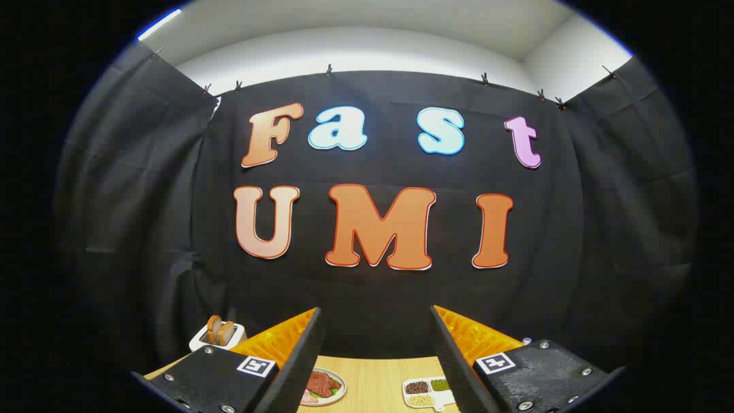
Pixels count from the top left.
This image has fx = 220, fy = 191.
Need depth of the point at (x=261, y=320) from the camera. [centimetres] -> 73
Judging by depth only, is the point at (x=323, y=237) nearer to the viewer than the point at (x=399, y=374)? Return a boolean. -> false
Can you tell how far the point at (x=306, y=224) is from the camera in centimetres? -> 74
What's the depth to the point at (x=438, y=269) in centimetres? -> 67
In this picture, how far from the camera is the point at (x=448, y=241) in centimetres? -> 67
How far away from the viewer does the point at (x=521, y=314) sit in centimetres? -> 61
